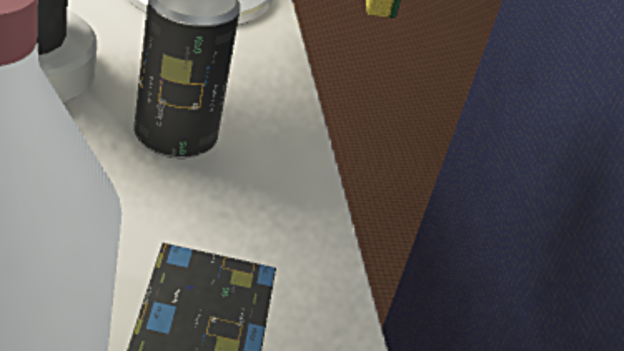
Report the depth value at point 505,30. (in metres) 1.284
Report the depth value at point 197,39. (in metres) 0.654
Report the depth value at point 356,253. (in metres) 0.676
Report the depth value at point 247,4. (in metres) 0.906
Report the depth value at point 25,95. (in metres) 0.261
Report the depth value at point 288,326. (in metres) 0.607
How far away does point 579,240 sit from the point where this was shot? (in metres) 1.064
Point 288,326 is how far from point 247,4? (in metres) 0.397
